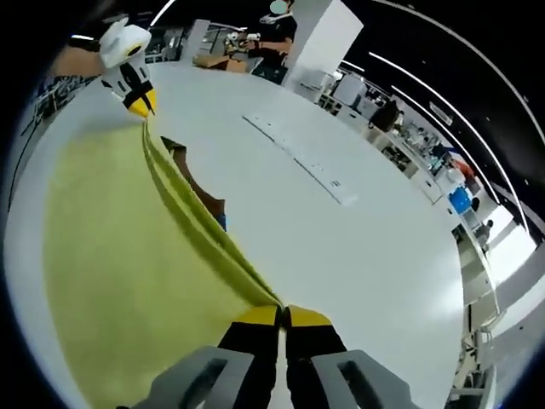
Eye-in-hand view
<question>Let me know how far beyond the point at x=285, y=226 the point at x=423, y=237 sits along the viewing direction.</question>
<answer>approx. 15.2 centimetres</answer>
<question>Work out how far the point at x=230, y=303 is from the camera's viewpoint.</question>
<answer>approx. 11.6 centimetres</answer>
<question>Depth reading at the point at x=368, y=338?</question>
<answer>approx. 14.2 centimetres</answer>
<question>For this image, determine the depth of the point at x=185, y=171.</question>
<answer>approx. 18.4 centimetres</answer>
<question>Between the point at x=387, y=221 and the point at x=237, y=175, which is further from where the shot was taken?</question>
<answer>the point at x=387, y=221</answer>
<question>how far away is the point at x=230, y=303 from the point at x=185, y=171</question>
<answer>approx. 15.4 centimetres</answer>
